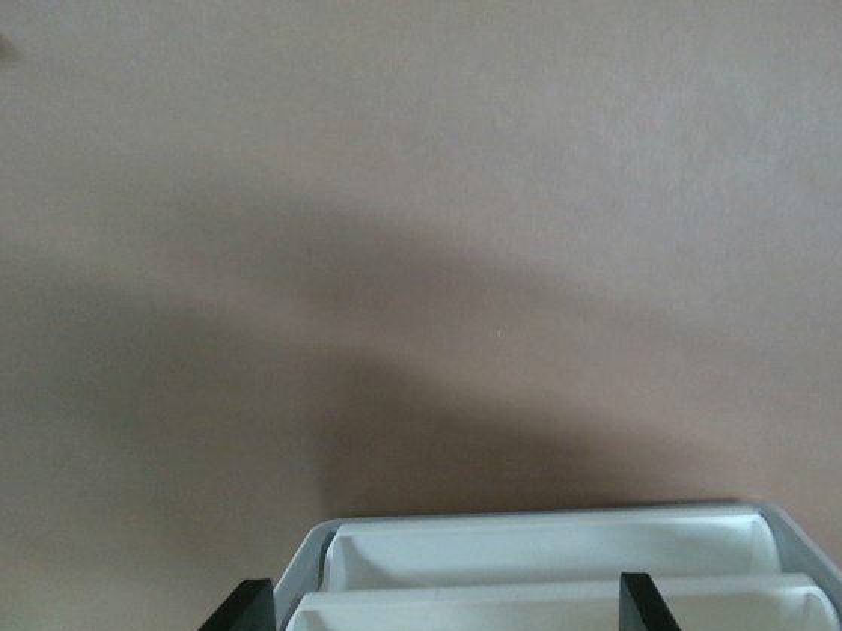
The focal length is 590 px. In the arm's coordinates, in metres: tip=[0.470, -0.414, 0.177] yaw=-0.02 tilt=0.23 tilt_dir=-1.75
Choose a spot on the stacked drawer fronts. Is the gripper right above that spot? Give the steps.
Stacked drawer fronts: at (556, 625)
Going straight down, the gripper lands at: (479, 376)
Error right in the picture ~ 0.039 m
Error up in the picture ~ -0.096 m
Picture right, in the arm's axes = (cos(yaw), sin(yaw)) = (cos(-0.02), sin(-0.02)) = (1.000, -0.020)
Picture up, in the arm's axes = (-sin(yaw), cos(yaw)) = (0.020, 1.000)
Move = error right * picture right + error up * picture up = 0.039 * (1.000, -0.020) + (-0.096) * (0.020, 1.000) = (0.037, -0.097) m
Goal = tip + move = (0.470, -0.414) + (0.037, -0.097) = (0.507, -0.511) m
Distance to move = sqrt(0.037**2 + (-0.097)**2) = 0.104 m
Lined up (within 0.02 m)? 0.104 >= 0.02, so no
